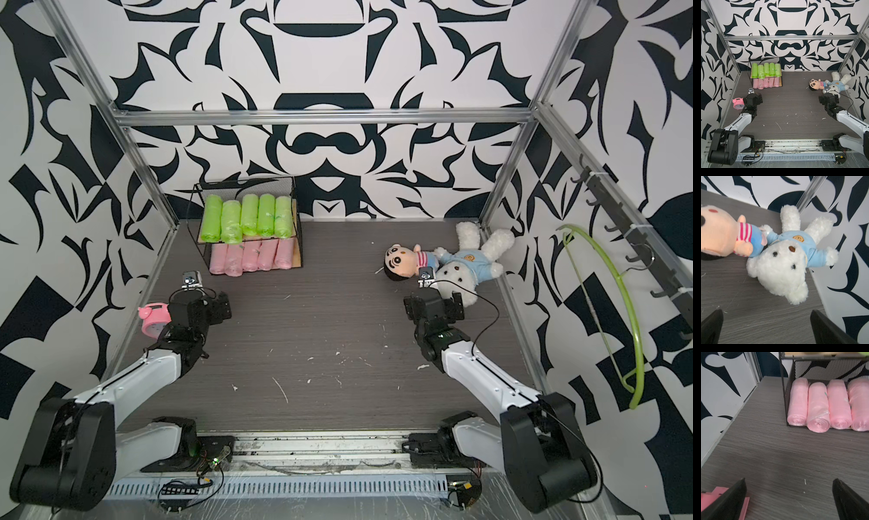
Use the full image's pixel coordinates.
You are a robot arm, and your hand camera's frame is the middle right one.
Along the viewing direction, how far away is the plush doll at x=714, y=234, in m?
0.140 meters
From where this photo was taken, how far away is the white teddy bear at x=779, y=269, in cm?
18.7 centimeters
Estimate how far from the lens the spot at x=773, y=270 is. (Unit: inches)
7.4 inches
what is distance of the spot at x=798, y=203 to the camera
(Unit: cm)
50.6 centimeters
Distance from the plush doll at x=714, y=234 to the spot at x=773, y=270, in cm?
12.1 centimeters
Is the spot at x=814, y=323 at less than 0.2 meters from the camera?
yes
